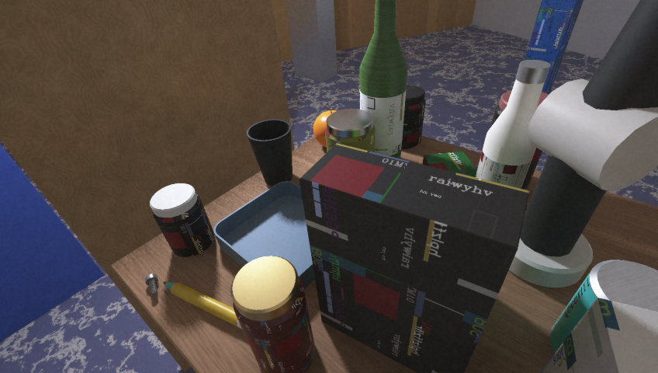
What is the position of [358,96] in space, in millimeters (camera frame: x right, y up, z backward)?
(236, 728, -2656)

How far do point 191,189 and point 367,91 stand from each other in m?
0.30

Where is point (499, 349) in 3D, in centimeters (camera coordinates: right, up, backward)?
(18.2, -17.4, -35.0)

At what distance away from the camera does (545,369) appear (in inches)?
10.87

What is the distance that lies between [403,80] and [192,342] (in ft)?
1.51

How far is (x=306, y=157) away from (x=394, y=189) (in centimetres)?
44.8

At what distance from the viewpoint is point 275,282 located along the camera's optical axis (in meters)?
0.28

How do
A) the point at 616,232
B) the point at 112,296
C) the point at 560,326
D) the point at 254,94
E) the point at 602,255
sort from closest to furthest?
the point at 560,326 < the point at 602,255 < the point at 616,232 < the point at 254,94 < the point at 112,296

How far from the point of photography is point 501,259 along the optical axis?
198mm

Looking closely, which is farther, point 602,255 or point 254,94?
point 254,94

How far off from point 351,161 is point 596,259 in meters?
0.39

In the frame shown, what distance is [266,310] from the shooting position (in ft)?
0.85

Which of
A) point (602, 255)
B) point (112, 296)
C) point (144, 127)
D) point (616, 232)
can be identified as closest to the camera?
point (602, 255)

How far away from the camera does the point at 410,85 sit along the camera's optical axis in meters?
0.64

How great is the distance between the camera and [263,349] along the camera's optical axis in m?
0.29

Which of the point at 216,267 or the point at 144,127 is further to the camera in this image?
the point at 144,127

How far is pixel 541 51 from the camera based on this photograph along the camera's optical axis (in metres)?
1.56

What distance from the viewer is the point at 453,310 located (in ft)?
0.82

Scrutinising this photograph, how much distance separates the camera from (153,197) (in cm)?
44.3

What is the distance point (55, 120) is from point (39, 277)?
975mm

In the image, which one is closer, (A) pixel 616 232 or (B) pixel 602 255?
(B) pixel 602 255

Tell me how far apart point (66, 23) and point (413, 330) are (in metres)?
0.68

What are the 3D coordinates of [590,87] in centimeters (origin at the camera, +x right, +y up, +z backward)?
(24.4, 9.2, -30.5)
